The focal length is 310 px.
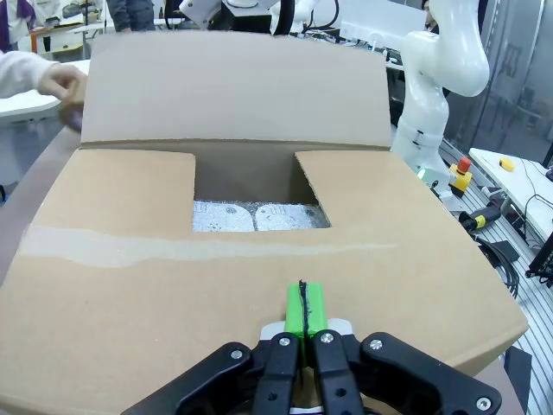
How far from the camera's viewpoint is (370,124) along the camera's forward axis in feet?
1.09

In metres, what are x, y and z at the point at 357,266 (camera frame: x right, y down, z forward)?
(0.053, 0.035, 0.193)

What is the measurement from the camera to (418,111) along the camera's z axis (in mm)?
613

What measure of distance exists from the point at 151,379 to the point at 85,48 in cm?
364.0

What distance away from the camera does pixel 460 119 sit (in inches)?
119.84

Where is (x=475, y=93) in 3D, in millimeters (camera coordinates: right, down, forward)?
(397, -232, 499)

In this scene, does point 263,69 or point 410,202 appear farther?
point 263,69

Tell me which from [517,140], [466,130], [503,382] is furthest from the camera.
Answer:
[466,130]

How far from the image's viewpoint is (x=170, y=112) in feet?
0.92

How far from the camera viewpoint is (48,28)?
98.08 inches

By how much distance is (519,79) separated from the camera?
2139 mm

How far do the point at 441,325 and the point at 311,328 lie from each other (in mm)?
99

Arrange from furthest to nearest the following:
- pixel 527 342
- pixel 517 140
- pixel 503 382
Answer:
pixel 517 140 > pixel 527 342 > pixel 503 382

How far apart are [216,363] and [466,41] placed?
2.085 feet

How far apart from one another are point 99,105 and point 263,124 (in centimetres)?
16.6

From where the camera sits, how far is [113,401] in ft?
0.35

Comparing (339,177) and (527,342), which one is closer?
(339,177)

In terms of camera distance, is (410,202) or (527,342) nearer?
(410,202)

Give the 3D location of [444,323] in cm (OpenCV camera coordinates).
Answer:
(10.2, 6.8, 16.1)

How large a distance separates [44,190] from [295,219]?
0.35 meters

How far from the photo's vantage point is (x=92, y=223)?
19.1 centimetres

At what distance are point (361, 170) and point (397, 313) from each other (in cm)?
16.6

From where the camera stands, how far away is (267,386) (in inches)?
3.27
